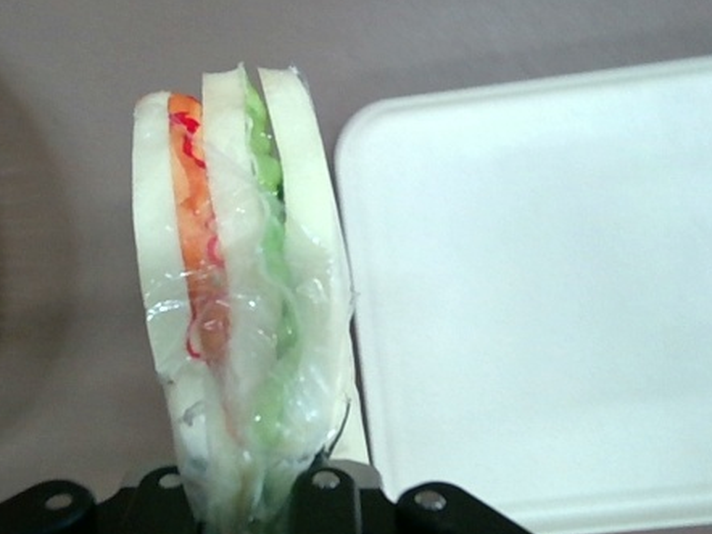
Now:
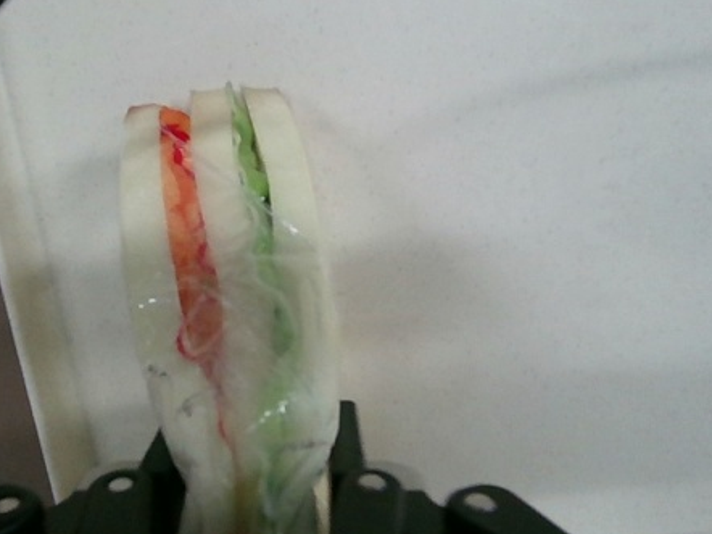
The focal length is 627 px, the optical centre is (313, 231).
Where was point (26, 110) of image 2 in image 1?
[371, 244]
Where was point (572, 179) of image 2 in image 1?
[662, 292]
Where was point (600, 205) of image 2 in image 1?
[675, 306]
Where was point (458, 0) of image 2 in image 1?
[608, 201]
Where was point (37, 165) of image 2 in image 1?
[374, 274]
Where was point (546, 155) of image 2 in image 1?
[649, 280]
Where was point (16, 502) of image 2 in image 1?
on the gripper
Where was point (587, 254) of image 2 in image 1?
[667, 330]
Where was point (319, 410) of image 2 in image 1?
moved
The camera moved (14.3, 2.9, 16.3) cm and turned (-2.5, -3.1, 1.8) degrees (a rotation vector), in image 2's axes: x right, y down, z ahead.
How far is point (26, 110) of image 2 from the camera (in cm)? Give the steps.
Same point in image 1: (371, 244)
Lens distortion: small
Corrected for the turn = (371, 244) rotated by (2.5, 3.1, -1.8) degrees = (405, 214)
Parallax in x = 405 - 26 = 379 px
Pixels from centre = 405 - 313 = 92 px
Depth = (focal length * move right - pixels from centre * move ahead) / parallax = (627 * 14.3 - 92 * 16.3) / 379 = (8966.1 - 1499.6) / 379 = 7466.5 / 379 = 19.7 cm
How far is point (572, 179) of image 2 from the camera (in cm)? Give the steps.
Same point in image 1: (662, 292)
Lens distortion: small
Corrected for the turn = (662, 292) rotated by (2.5, 3.1, -1.8) degrees = (708, 254)
Parallax in x = 708 - 572 = 136 px
Pixels from centre = 708 - 313 = 395 px
Depth = (focal length * move right - pixels from centre * move ahead) / parallax = (627 * 14.3 - 395 * 16.3) / 136 = (8966.1 - 6438.5) / 136 = 2527.6 / 136 = 18.6 cm
